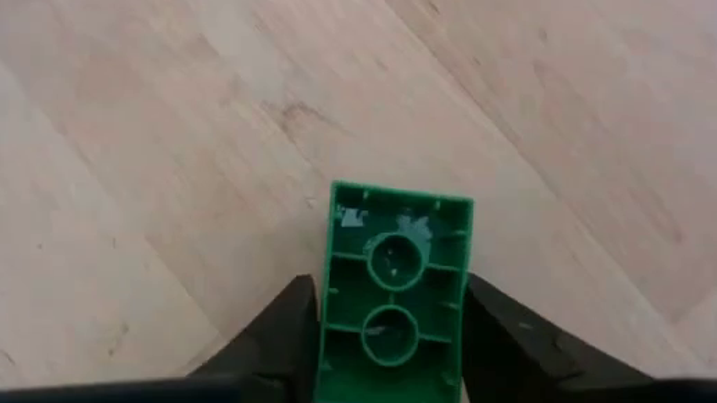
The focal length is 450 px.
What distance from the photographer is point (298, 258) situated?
0.115 metres

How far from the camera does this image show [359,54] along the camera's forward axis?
12.6 cm

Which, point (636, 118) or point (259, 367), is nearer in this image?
point (259, 367)

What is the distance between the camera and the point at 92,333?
4.31 inches

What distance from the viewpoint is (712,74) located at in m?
0.129

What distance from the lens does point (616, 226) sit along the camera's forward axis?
12.1cm

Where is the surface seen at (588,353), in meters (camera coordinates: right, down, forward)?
(0.035, 0.023, 0.068)

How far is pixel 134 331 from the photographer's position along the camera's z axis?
0.110m

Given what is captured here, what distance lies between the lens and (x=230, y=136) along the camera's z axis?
0.120 meters

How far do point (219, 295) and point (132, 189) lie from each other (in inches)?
1.44

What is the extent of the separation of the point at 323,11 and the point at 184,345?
0.318 ft

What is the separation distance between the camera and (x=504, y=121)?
0.408ft

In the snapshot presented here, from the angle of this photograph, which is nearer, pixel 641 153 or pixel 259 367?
pixel 259 367

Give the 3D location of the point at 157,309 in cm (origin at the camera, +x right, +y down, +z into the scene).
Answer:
(-5.1, 2.8, 11.1)

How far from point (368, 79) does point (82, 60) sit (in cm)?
7.9

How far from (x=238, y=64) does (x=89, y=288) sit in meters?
0.071

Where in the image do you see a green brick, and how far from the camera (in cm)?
(399, 237), 9.5 cm
